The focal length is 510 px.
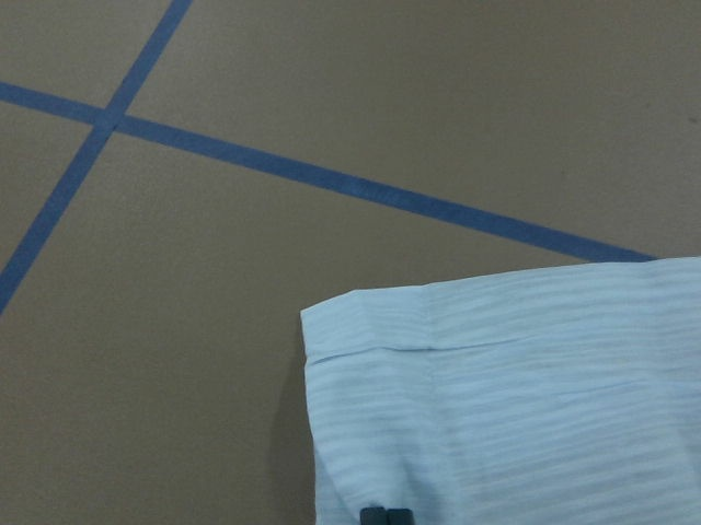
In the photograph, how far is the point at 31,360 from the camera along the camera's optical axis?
0.636 feet

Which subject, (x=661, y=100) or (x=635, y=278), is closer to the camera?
(x=635, y=278)

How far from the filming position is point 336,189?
0.222 m

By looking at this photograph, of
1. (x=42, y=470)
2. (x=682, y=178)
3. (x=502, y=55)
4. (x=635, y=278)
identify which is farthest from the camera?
(x=502, y=55)

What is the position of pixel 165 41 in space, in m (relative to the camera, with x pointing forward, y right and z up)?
(0.257, -0.094, 0.114)

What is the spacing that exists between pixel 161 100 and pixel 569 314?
8.07 inches

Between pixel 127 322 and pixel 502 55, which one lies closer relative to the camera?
pixel 127 322

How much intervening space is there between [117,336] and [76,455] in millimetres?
44

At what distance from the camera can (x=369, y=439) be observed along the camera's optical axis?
17.8 cm

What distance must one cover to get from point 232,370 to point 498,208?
0.128 m

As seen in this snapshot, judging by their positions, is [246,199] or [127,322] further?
[246,199]

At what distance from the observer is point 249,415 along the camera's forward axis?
0.185m

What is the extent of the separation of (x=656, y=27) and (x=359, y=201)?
18.3cm

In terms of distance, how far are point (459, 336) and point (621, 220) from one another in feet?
0.293

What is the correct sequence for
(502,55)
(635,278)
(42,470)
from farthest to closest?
(502,55), (635,278), (42,470)

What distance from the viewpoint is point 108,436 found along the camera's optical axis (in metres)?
0.183

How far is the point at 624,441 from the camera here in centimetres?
17.9

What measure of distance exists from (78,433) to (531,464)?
162mm

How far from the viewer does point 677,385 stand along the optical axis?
0.185m

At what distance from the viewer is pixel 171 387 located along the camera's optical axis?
0.189 meters

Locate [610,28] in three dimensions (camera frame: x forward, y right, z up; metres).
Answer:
(0.258, 0.132, 0.120)

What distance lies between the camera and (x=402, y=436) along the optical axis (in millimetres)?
179

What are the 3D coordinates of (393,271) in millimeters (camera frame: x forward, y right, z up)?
(207, 17, -3)
